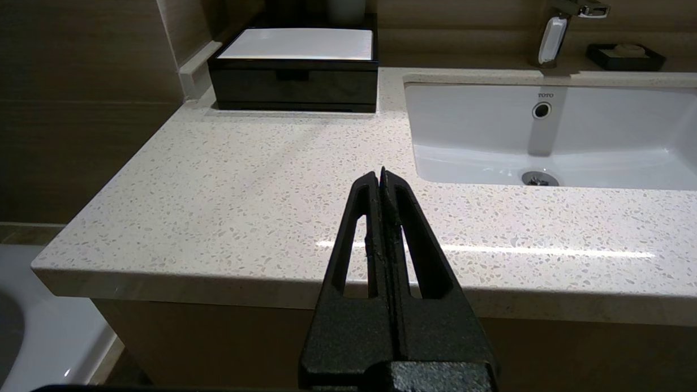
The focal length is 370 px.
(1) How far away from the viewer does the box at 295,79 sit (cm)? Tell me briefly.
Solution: The camera is 47 cm from the box at 295,79.
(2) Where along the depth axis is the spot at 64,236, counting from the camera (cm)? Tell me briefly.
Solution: Roughly 31 cm from the viewpoint.
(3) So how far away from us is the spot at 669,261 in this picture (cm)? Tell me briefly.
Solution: That's 28 cm.
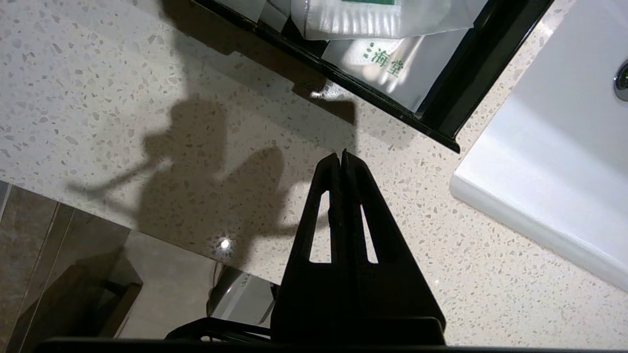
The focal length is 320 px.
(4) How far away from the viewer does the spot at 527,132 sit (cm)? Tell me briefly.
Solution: The camera is 40 cm from the spot at 527,132.
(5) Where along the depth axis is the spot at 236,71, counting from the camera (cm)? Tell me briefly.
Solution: Roughly 20 cm from the viewpoint.
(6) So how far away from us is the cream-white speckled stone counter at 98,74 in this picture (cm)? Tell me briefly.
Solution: That's 19 cm.
